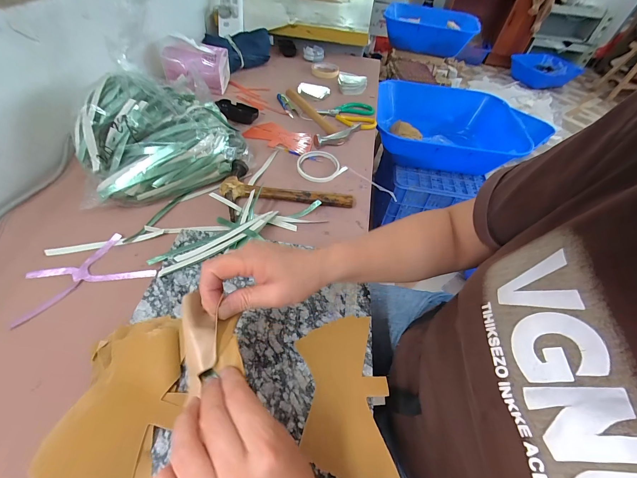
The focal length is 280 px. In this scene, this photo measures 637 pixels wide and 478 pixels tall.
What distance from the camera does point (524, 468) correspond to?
178 mm

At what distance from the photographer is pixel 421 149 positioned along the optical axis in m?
1.044

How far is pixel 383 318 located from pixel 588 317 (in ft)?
1.123

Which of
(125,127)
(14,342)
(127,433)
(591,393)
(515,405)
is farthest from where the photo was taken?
(125,127)

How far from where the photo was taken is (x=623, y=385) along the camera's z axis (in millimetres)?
159

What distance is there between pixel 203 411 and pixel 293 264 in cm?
13.3

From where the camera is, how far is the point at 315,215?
50.4 cm

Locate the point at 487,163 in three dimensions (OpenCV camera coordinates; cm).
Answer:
(66.6, -29.7, 109.4)

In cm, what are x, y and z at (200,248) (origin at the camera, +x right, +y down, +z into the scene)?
(-17.6, 1.5, 41.3)

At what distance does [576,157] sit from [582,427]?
0.188m

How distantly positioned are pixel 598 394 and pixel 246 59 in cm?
100.6

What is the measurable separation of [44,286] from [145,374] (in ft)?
0.708

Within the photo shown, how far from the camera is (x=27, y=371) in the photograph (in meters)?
0.309

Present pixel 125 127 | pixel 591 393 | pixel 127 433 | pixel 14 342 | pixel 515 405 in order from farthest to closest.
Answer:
pixel 125 127, pixel 14 342, pixel 127 433, pixel 515 405, pixel 591 393

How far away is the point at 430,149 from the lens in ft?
3.375

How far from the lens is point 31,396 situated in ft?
0.977

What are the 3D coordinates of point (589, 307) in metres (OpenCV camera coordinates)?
(0.177, 0.045, 0.180)

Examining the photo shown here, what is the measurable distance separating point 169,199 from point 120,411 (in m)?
0.331

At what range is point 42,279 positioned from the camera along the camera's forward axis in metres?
0.378

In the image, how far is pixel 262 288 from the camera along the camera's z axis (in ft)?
0.850

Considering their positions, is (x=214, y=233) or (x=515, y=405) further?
(x=214, y=233)

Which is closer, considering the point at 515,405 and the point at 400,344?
the point at 515,405
